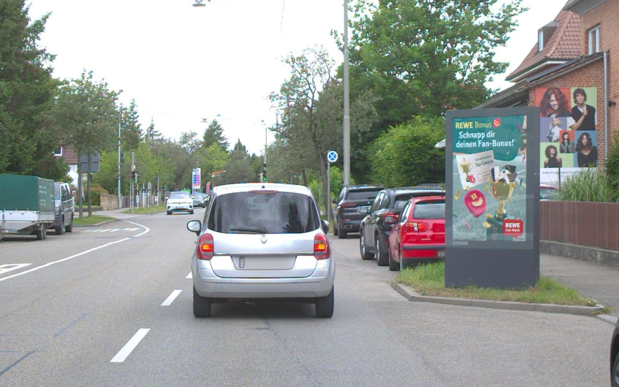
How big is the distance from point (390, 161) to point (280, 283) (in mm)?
45517

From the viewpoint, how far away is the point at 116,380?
10936mm

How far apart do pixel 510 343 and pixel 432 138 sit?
137ft

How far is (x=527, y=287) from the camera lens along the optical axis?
751 inches

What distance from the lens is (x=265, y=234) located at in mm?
15450

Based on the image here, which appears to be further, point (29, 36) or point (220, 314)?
point (29, 36)

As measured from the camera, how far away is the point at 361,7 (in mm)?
67706

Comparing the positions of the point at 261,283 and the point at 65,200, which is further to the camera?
the point at 65,200

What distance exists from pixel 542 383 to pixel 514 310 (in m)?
6.73

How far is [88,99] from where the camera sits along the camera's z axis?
219 ft

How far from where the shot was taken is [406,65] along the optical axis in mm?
64647

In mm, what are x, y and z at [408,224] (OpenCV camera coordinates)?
(1866, 568, 26258)

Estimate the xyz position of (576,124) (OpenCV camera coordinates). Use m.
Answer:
(8.54, -2.19, 44.82)

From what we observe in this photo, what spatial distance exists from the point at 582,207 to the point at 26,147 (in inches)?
1561

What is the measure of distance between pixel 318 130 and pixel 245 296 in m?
45.3

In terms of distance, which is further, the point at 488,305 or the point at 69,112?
the point at 69,112

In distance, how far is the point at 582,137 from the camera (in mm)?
44821

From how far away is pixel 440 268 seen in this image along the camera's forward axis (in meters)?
21.4

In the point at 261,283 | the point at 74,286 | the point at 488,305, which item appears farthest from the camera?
the point at 74,286

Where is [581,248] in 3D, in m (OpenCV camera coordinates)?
(5.53, 1.12, 28.54)

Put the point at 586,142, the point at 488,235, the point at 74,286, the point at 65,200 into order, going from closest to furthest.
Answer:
the point at 488,235 → the point at 74,286 → the point at 586,142 → the point at 65,200

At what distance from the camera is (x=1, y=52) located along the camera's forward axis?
6301 cm

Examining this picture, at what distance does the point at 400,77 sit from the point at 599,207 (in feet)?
125
